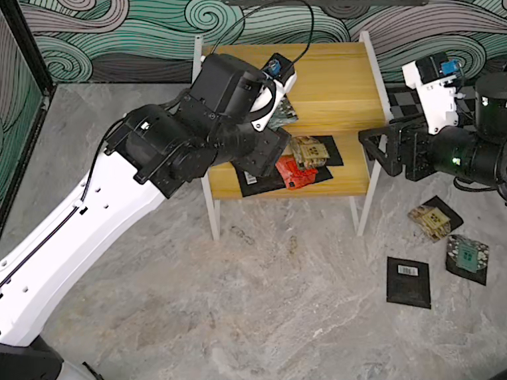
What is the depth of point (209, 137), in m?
0.50
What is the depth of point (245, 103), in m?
0.51
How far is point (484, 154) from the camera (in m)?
0.52
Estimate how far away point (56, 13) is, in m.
1.13
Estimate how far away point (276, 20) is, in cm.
113.9
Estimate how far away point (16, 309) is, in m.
0.40
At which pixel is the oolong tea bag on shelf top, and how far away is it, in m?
(430, 222), 0.976 m
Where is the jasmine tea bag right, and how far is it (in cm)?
(468, 258), 92.9 cm
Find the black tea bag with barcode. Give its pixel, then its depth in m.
(408, 281), 0.905 m
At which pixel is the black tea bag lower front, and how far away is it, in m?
(276, 181), 0.852 m
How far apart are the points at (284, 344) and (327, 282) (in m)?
0.14
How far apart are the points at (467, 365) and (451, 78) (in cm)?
53.5
